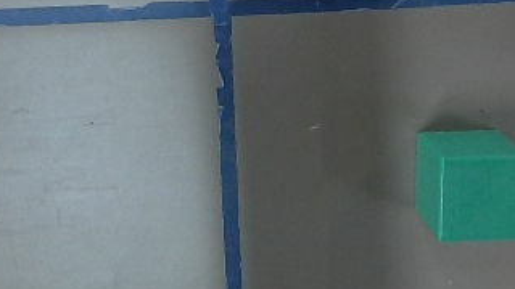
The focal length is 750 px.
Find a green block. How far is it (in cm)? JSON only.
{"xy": [472, 172], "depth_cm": 39.8}
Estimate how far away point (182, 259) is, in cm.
45.7
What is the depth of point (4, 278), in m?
0.46
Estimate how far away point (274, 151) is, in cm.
44.5
